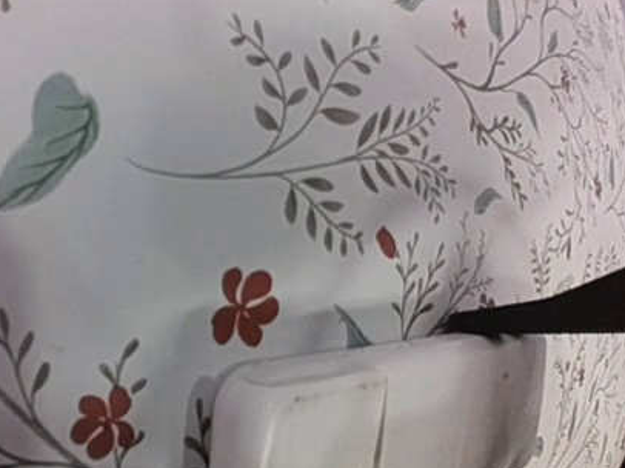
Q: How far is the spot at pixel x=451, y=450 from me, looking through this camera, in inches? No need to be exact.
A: 5in.
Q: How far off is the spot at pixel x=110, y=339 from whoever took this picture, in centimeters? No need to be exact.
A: 8cm.
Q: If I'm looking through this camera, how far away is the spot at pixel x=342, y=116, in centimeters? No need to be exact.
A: 13cm.
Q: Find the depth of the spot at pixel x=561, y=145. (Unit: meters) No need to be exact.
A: 0.25m.
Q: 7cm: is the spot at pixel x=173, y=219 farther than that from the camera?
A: Yes.
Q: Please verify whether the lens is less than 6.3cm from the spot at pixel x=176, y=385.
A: No.
